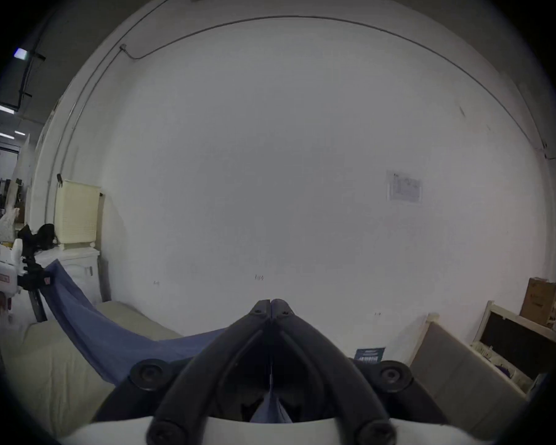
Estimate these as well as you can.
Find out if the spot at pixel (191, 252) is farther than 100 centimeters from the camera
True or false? False.
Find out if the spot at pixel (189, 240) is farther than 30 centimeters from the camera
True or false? True.
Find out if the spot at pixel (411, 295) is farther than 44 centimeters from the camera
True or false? True.
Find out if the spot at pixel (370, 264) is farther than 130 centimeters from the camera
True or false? False.
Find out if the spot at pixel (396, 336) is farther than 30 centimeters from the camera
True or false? True.
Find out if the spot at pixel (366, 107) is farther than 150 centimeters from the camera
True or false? False.
